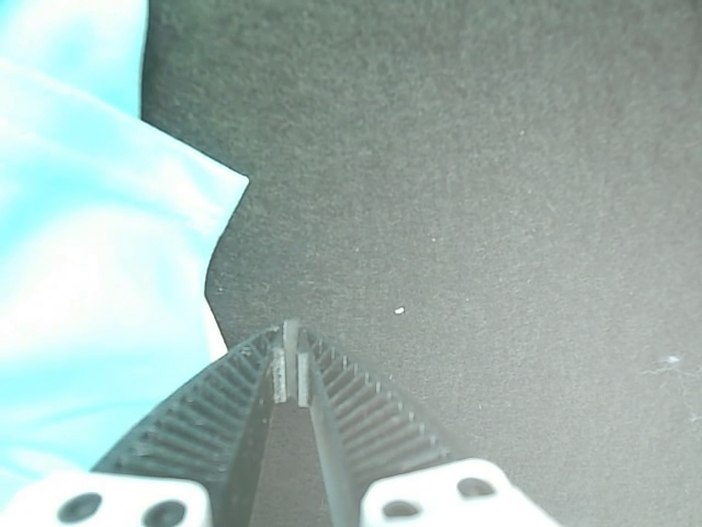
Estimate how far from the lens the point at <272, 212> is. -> From where the picture was taken, the point at <272, 212> is about 166 mm away.
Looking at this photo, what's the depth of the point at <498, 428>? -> The range from the camera to the point at <498, 428> is 189 mm.
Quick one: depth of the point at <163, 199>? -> Along the camera's viewing axis, the point at <163, 199> is 150 mm out.
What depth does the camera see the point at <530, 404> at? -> The image puts the point at <530, 404> at a depth of 185 mm.
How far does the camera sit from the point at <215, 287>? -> Seen from the camera, the point at <215, 287> lies at a depth of 174 mm.
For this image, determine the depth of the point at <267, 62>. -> In camera coordinates, the point at <267, 62> has a depth of 152 mm.
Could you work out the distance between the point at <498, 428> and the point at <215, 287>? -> The vector from the point at <498, 428> to the point at <215, 287> has a length of 118 mm.
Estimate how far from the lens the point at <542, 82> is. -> The range from the camera to the point at <542, 82> is 152 mm.
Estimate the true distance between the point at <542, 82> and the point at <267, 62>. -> From the point at <542, 82> to the point at <267, 62> it is 84 mm.
